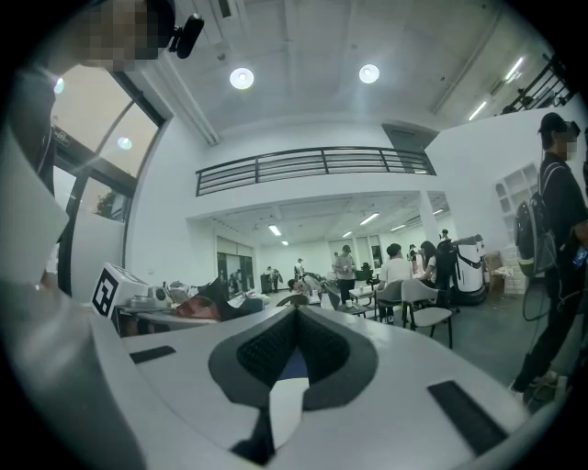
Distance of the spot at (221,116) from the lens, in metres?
2.883 metres
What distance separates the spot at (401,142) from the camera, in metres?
4.402 metres
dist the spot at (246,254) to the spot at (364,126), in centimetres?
655.7 centimetres
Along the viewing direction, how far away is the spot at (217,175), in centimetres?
308.8 centimetres
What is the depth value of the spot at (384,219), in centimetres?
541.2 centimetres
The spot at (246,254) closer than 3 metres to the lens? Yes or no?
No
